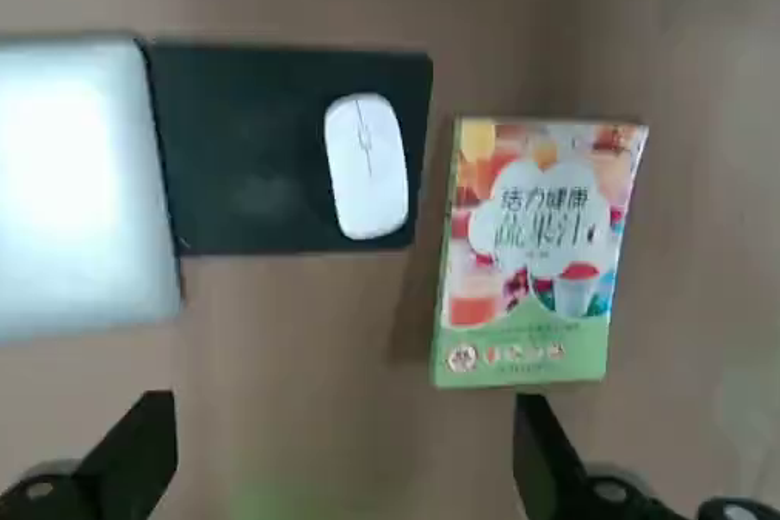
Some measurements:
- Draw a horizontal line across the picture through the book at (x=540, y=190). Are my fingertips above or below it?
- The fingertips appear below the book at (x=540, y=190) in the picture.
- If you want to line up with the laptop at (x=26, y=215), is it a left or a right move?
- From what I can see, left.
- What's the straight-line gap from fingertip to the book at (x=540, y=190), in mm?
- Estimated at 390 millimetres.
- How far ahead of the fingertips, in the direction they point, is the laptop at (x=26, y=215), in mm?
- Approx. 251 millimetres.
